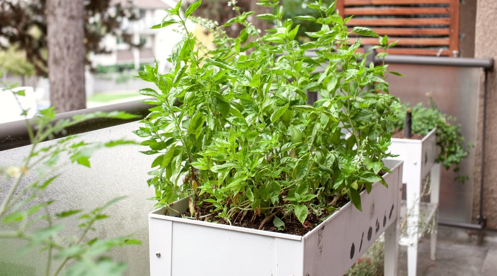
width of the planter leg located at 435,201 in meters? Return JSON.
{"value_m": 0.06}

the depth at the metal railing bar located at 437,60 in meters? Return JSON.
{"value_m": 4.88}

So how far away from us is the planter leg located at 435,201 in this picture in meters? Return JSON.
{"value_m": 4.61}

